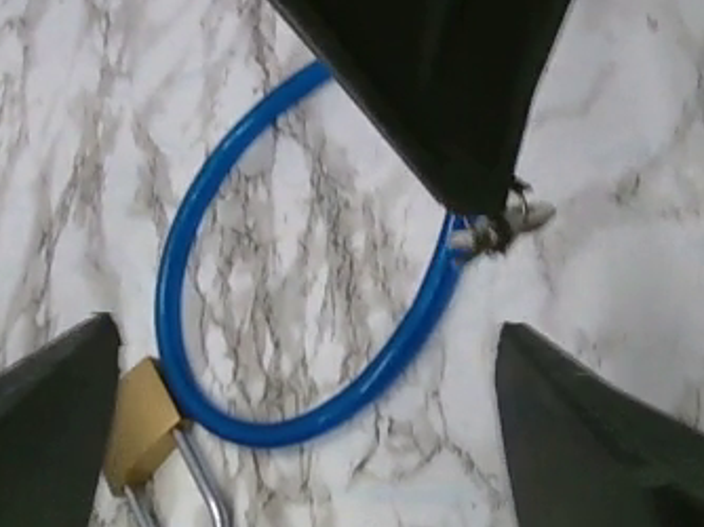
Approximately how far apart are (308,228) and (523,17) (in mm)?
260

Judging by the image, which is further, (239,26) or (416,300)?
(239,26)

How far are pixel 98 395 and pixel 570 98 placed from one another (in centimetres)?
25.5

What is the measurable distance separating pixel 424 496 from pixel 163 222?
0.23 meters

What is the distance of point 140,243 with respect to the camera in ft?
1.57

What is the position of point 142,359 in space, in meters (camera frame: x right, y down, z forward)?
(-0.114, 0.052, 0.448)

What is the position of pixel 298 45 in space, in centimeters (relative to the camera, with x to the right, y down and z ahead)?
(-2.9, -11.9, 44.7)

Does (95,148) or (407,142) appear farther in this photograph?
(95,148)

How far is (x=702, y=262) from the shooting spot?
286 millimetres

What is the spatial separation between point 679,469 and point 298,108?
1.208ft

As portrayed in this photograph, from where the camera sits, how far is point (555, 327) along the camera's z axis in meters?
0.31

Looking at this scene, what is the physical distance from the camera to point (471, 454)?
1.042 ft

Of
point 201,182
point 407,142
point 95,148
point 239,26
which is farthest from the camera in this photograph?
point 95,148

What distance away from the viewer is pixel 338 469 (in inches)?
13.84

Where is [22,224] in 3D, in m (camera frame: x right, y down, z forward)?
(-0.228, -0.027, 0.566)

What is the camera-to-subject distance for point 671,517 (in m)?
0.07

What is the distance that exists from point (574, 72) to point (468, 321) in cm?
11.1

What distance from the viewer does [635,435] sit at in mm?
93

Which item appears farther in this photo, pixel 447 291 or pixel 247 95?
pixel 247 95

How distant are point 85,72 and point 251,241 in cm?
23.8

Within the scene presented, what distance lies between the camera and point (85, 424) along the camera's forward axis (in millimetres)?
129

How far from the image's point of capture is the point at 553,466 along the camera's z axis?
0.11 m

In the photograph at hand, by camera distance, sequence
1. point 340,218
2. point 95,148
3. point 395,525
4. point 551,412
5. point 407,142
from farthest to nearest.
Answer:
point 95,148, point 340,218, point 395,525, point 407,142, point 551,412
